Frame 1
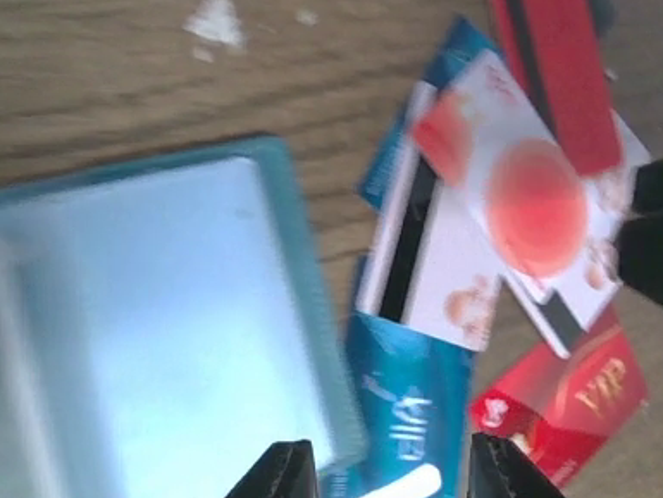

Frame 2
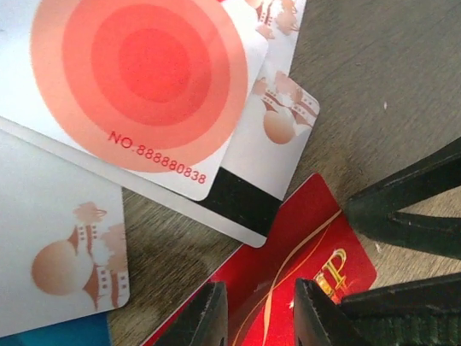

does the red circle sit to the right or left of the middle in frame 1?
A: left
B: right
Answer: B
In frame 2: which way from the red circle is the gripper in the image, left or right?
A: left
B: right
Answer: B
